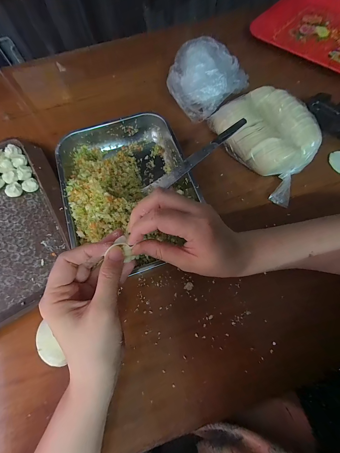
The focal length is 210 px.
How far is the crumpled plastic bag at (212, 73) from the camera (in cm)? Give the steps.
Endpoints: (175, 100), (234, 55)
Physical span ≈ 13.3 cm
Apparent span = √((234 − 175)² + (100 − 55)²) = 74 px
Depth = focal length × physical span / apparent span = 210 × 13.3 / 74 = 37.7 cm
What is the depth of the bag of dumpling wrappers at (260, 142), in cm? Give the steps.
Endpoints: (209, 117), (287, 205)
Physical span ≈ 19.1 cm
Apparent span = √((287 − 209)² + (205 − 117)²) = 118 px
Depth = focal length × physical span / apparent span = 210 × 19.1 / 118 = 34.0 cm
